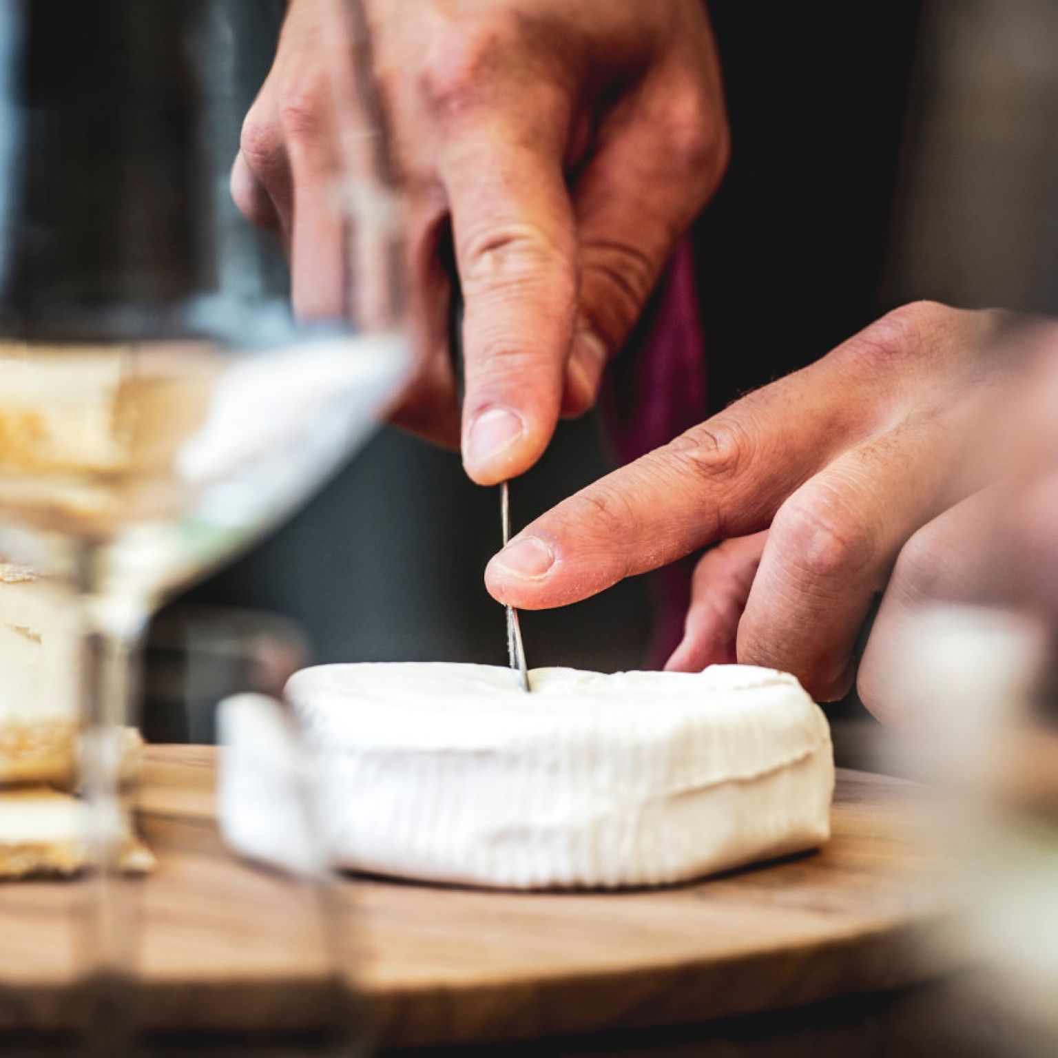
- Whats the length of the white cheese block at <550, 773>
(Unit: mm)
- 113mm
